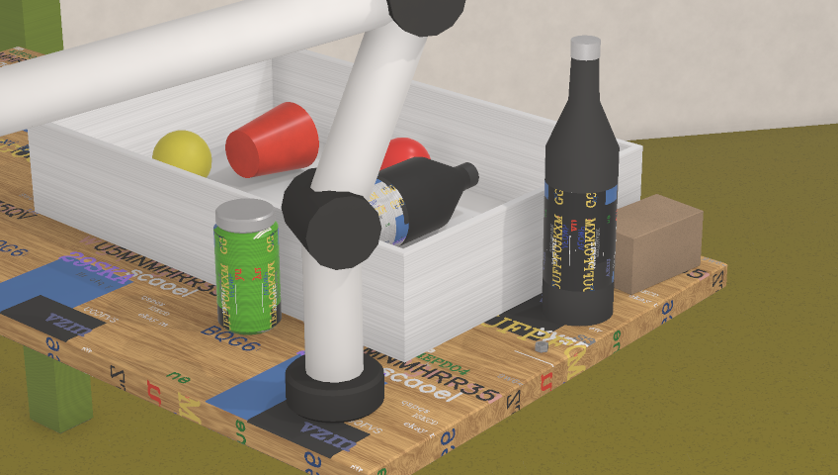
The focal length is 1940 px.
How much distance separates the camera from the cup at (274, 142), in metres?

Around 2.36 m.

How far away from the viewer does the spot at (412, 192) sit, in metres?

Around 2.17 m.

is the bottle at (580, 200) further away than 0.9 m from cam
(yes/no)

Yes.

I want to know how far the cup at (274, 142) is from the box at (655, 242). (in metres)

Around 0.52 m.

